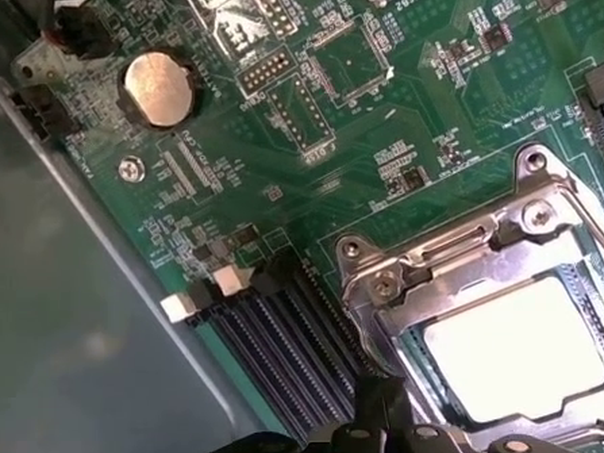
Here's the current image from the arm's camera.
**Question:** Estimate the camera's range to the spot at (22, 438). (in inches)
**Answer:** About 8.3 in.

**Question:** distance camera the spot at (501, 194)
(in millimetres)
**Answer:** About 141 mm.

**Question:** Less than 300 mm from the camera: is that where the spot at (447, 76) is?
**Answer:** Yes.

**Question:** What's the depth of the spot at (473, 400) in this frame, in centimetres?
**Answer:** About 15.7 cm.

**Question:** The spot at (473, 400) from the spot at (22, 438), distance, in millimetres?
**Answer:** About 170 mm.

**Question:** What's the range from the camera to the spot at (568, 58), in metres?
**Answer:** About 0.125 m.

